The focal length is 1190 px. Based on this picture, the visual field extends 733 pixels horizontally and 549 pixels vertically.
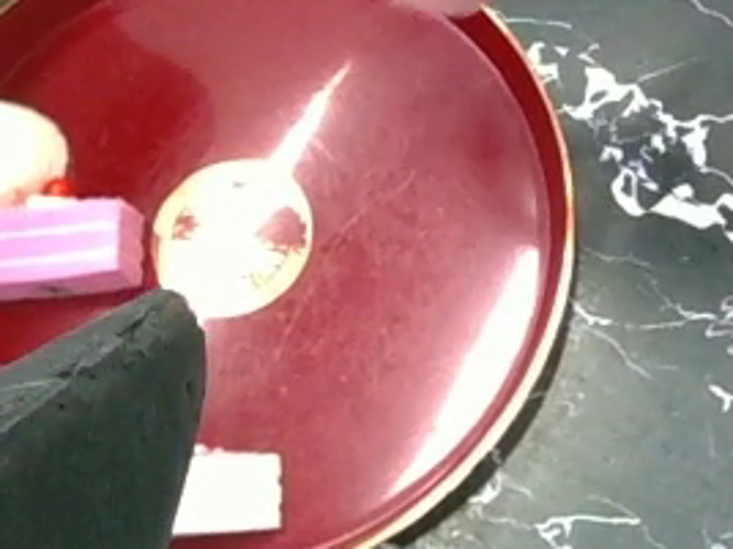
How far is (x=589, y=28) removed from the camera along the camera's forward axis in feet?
1.766

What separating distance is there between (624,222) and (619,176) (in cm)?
2.2

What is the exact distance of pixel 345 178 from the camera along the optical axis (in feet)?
1.759

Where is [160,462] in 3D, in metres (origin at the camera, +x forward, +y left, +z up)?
(0.143, 0.023, -0.021)

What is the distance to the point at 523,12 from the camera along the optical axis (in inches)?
21.53

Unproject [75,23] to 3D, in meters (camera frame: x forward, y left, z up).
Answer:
(0.581, 0.135, 0.120)

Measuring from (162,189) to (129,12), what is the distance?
0.310 ft

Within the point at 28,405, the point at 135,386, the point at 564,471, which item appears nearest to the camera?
the point at 28,405

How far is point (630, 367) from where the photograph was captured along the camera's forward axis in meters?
0.492

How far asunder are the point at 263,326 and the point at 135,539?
38.8 cm

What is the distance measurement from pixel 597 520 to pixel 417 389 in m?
0.091

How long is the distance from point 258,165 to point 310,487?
0.145 m

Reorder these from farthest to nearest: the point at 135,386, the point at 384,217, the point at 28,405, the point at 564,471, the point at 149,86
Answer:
1. the point at 149,86
2. the point at 384,217
3. the point at 564,471
4. the point at 135,386
5. the point at 28,405

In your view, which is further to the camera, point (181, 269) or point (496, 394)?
point (181, 269)

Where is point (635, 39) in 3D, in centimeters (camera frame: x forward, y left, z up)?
(53.2, -12.5, 10.9)

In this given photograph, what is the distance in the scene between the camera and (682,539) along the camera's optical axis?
47.0 centimetres

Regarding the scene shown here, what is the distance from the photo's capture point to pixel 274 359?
1.699 ft

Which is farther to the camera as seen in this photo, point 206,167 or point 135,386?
point 206,167

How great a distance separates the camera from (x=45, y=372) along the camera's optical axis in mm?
119

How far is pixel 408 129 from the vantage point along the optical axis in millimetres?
537

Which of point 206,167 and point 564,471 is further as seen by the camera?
point 206,167

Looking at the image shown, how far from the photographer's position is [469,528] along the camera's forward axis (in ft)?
1.599

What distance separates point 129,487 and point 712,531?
1.254ft
